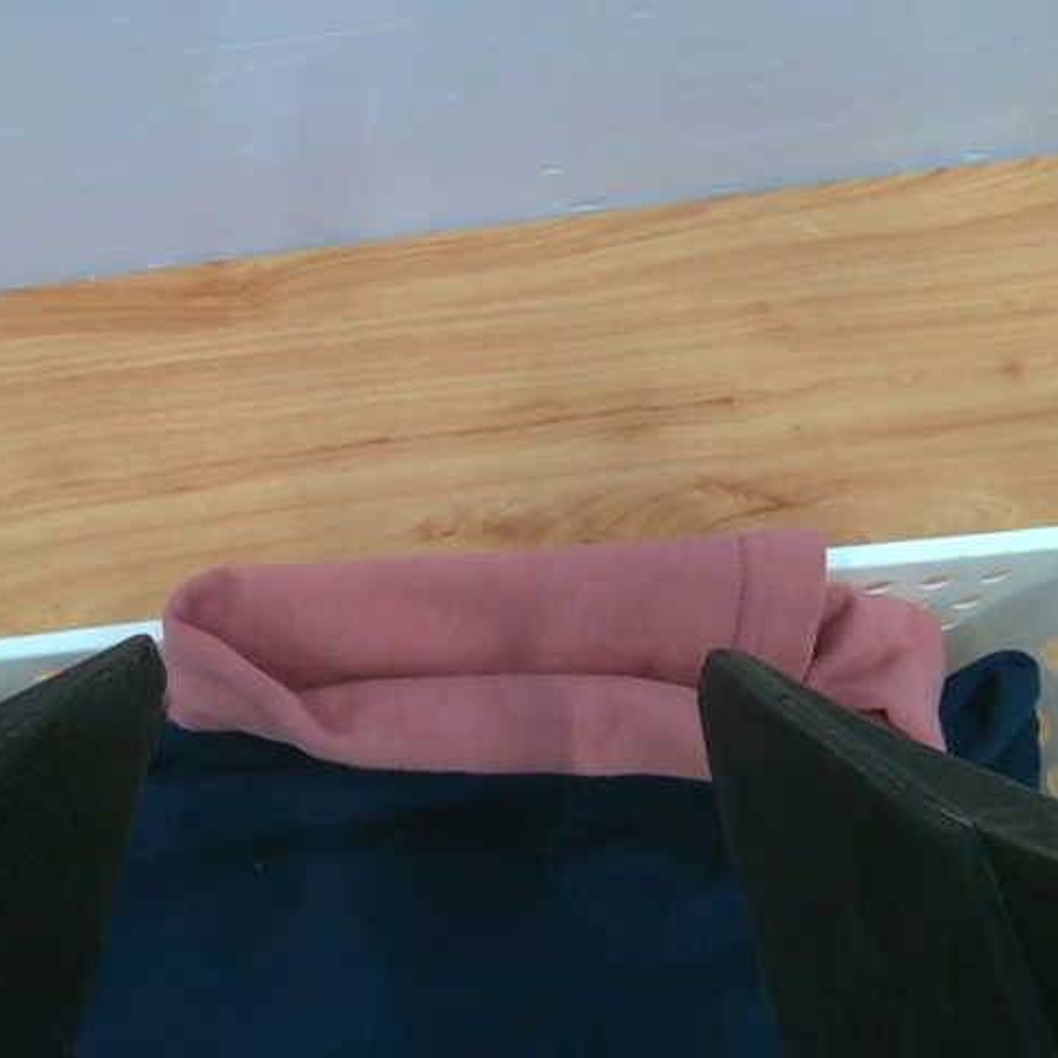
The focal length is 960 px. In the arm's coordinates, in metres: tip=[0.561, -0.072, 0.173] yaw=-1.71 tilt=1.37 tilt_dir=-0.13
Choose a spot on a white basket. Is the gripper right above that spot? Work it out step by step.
White basket: at (1052, 594)
Spot straight below the gripper: (446, 756)
Offset right in the picture ≈ 0.147 m
Offset up in the picture ≈ 0.046 m
Picture right, in the arm's axes = (cos(yaw), sin(yaw)) = (cos(-1.71), sin(-1.71)) = (-0.139, -0.990)
Picture up, in the arm's axes = (-sin(yaw), cos(yaw)) = (0.990, -0.139)
Move = offset right × picture right + offset up × picture up = 0.147 × (-0.139, -0.990) + 0.046 × (0.990, -0.139) = (0.025, -0.152) m
Target = tip + move = (0.561, -0.072) + (0.025, -0.152) = (0.586, -0.224) m
Length of the move = √(0.025² + (-0.152)²) = 0.154 m
Lined up (within 0.02 m)? 0.154 ≥ 0.02, so no
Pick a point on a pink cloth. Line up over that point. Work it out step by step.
Pink cloth: at (472, 662)
Spot straight below the gripper: (446, 756)
Offset right in the picture ≈ 0.006 m
Offset up in the picture ≈ 0.024 m
Picture right, in the arm's axes = (cos(yaw), sin(yaw)) = (cos(-1.71), sin(-1.71)) = (-0.139, -0.990)
Picture up, in the arm's axes = (-sin(yaw), cos(yaw)) = (0.990, -0.139)
Move = offset right × picture right + offset up × picture up = 0.006 × (-0.139, -0.990) + 0.024 × (0.990, -0.139) = (0.023, -0.009) m
Target = tip + move = (0.561, -0.072) + (0.023, -0.009) = (0.584, -0.081) m
Length of the move = √(0.023² + (-0.009)²) = 0.025 m
Lined up before the move (within 0.02 m)? 0.025 ≥ 0.02, so no
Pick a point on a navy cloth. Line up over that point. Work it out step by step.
Navy cloth: at (992, 688)
Spot straight below the gripper: (446, 756)
Offset right in the picture ≈ 0.126 m
Offset up in the picture ≈ 0.022 m
Picture right, in the arm's axes = (cos(yaw), sin(yaw)) = (cos(-1.71), sin(-1.71)) = (-0.139, -0.990)
Picture up, in the arm's axes = (-sin(yaw), cos(yaw)) = (0.990, -0.139)
Move = offset right × picture right + offset up × picture up = 0.126 × (-0.139, -0.990) + 0.022 × (0.990, -0.139) = (0.004, -0.128) m
Target = tip + move = (0.561, -0.072) + (0.004, -0.128) = (0.565, -0.200) m
Length of the move = √(0.004² + (-0.128)²) = 0.128 m
Lined up before the move (within 0.02 m)? 0.128 ≥ 0.02, so no
